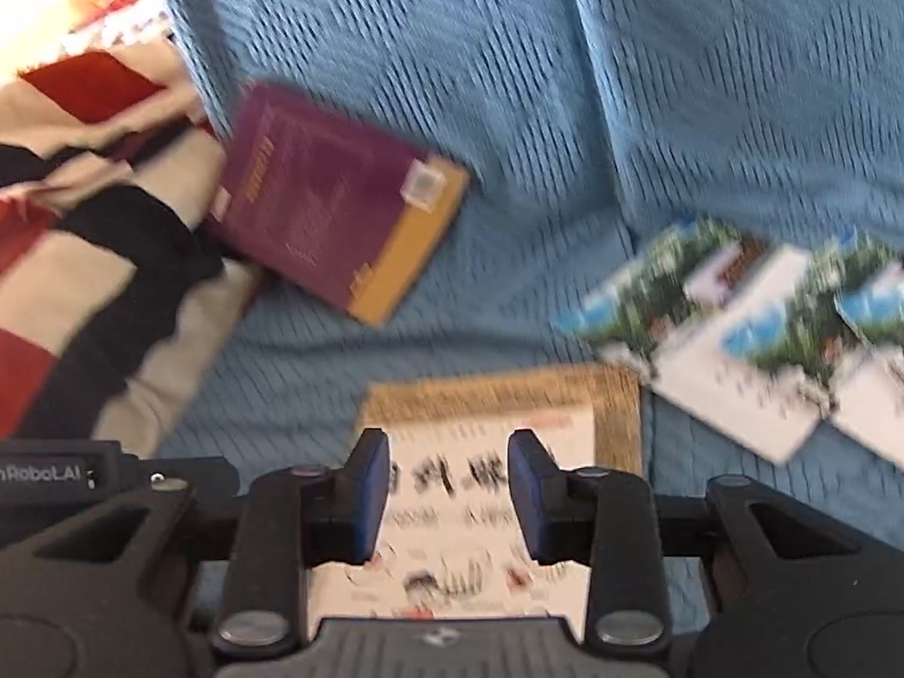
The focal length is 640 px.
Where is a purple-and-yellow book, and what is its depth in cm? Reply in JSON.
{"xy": [331, 207], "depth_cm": 52.6}
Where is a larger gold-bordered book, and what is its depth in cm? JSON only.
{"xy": [615, 414], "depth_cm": 37.0}
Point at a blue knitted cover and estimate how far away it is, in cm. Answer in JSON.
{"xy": [735, 18], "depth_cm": 42.2}
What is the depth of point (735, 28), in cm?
42.6
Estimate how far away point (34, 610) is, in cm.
5.2
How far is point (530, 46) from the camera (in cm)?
46.1
